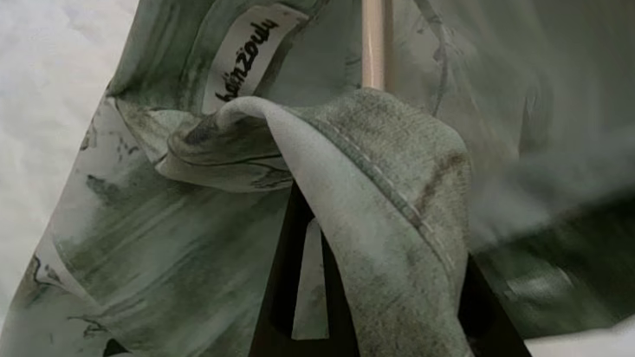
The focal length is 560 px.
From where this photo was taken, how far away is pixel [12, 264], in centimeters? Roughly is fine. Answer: From where the picture was taken, pixel [12, 264] is about 42 cm away.
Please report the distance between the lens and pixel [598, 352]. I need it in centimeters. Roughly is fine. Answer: Pixel [598, 352] is at a depth of 45 cm.
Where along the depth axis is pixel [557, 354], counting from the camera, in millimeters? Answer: Pixel [557, 354] has a depth from the camera of 444 mm.
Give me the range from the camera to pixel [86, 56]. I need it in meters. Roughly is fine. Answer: The range from the camera to pixel [86, 56] is 0.63 m.
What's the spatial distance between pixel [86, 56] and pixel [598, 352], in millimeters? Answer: As the crow flies, pixel [86, 56] to pixel [598, 352] is 591 mm.
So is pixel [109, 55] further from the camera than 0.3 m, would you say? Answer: Yep.
